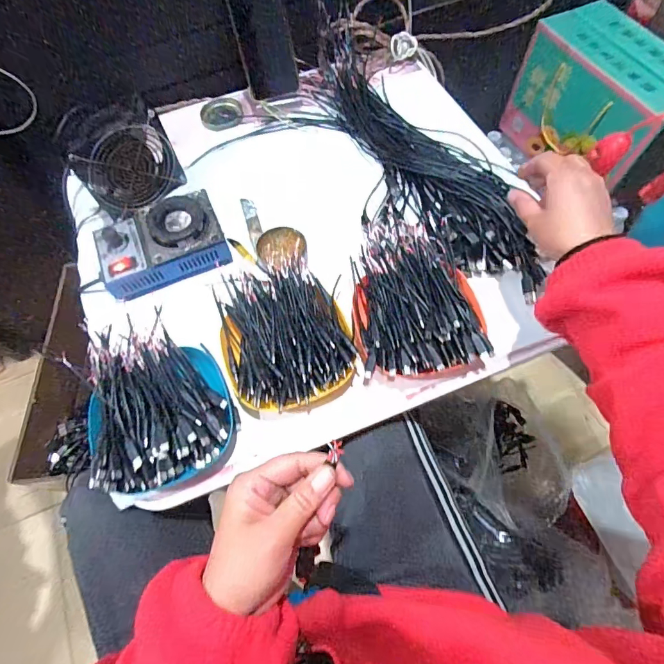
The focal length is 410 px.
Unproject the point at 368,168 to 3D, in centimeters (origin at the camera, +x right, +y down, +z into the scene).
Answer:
(5.2, -23.1, 57.9)

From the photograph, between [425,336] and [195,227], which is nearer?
[425,336]

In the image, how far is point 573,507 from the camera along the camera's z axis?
639 millimetres

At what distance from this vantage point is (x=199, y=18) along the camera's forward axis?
0.553 m

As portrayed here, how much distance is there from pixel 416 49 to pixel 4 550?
56.84 inches

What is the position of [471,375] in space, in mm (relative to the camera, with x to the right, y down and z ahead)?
(154, 48, 451)

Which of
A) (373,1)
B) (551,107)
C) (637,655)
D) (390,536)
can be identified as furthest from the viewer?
(551,107)

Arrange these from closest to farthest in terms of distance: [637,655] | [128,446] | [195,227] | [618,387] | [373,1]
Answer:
[637,655]
[618,387]
[128,446]
[195,227]
[373,1]

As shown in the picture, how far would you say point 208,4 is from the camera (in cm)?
55.1

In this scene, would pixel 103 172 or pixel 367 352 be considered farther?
pixel 103 172

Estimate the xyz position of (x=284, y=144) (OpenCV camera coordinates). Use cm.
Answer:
(-7.2, -28.7, 62.6)

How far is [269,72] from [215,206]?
0.772 feet

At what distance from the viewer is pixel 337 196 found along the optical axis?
567mm

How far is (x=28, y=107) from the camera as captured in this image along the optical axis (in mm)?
580

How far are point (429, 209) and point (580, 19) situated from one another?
1.908 ft

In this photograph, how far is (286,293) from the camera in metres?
0.459

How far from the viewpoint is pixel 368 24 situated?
25.37 inches

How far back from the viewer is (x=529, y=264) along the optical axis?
47.6 cm

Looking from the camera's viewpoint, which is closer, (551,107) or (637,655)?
(637,655)

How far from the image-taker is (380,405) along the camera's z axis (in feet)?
1.446

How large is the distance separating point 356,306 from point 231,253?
0.604ft

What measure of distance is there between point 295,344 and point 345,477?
0.172 metres

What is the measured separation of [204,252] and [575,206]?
0.394m
